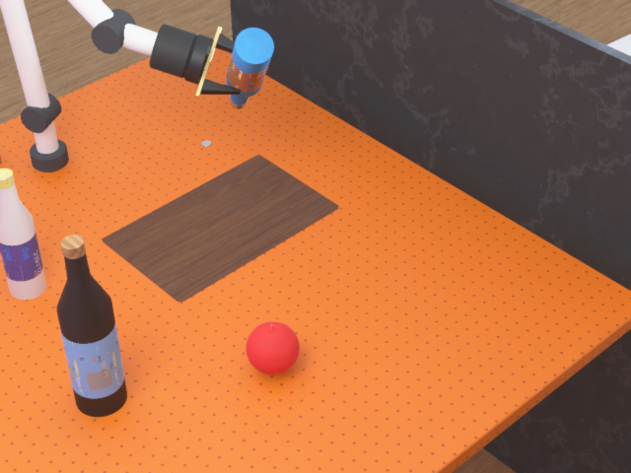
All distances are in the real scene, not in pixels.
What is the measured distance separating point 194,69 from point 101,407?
21.77 inches

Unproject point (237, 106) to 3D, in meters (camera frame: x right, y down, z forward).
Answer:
(-0.133, -0.221, 2.021)

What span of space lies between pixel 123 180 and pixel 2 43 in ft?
6.726

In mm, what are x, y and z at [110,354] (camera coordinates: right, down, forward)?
(-287, 165, 1663)

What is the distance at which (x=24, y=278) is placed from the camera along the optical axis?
1.890 m

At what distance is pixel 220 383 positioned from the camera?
1.772 meters

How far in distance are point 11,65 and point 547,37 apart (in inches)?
94.62

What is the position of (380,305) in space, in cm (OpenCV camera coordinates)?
(10.3, 11.1, 189.8)

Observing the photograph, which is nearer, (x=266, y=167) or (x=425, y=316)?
(x=425, y=316)

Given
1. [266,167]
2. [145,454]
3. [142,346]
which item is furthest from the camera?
[266,167]

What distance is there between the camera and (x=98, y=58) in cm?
392.5

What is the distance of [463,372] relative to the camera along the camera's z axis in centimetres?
178.4

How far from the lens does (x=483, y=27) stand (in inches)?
80.47

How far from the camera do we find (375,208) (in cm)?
209.1

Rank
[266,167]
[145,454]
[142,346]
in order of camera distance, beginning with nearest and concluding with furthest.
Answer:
[145,454]
[142,346]
[266,167]

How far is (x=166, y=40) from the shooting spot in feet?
6.156

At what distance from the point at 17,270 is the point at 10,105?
1.954 metres

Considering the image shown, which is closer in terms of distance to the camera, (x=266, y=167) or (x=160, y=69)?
(x=160, y=69)

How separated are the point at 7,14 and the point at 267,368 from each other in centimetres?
76.2

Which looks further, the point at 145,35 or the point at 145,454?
the point at 145,35

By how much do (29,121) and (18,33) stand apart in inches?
6.92

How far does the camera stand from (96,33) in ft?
6.177

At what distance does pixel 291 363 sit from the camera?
1.757 meters
